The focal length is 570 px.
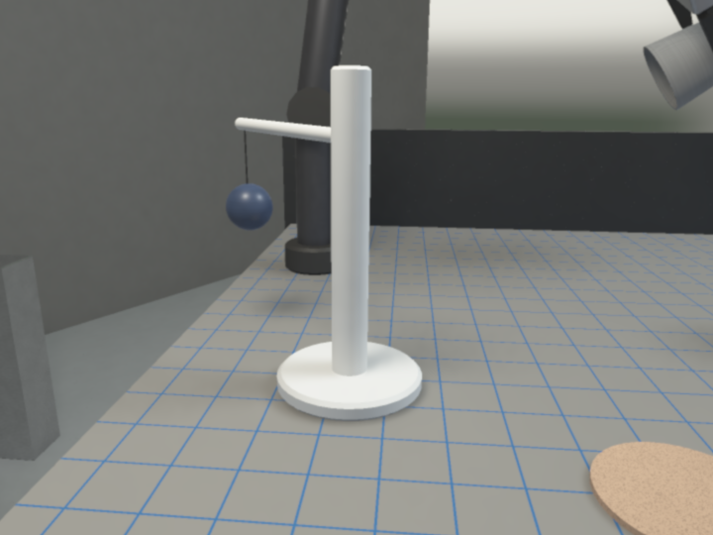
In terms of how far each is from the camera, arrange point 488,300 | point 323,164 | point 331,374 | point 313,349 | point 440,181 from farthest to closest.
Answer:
1. point 440,181
2. point 323,164
3. point 488,300
4. point 313,349
5. point 331,374

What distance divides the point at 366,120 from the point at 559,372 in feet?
0.843

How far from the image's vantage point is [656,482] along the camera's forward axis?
1.054ft

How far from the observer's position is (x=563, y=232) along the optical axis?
969 mm

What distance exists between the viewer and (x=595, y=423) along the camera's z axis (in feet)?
1.273

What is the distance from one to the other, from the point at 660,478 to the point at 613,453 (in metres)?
0.029

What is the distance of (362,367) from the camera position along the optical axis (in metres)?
0.424

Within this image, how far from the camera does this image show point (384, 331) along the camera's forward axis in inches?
21.31

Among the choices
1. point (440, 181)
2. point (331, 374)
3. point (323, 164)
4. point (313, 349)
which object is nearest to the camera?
point (331, 374)

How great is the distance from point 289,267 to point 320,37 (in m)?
0.278

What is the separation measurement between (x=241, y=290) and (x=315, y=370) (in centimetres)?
25.1

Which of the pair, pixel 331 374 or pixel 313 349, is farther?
pixel 313 349

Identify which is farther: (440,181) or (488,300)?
(440,181)

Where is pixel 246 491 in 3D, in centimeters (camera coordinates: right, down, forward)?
(-6.2, 12.5, 31.6)

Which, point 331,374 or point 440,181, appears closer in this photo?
point 331,374

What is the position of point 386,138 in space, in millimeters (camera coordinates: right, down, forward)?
(51, -220, 963)

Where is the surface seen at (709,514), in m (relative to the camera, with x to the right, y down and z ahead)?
(0.184, 0.129, 0.297)

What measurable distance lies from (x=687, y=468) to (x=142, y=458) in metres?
0.327

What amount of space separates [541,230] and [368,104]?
2.250 ft

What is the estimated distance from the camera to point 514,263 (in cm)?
77.9

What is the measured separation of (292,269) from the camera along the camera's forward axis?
2.363 ft

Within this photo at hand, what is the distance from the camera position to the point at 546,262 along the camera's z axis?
785mm

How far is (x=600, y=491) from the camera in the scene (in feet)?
1.028
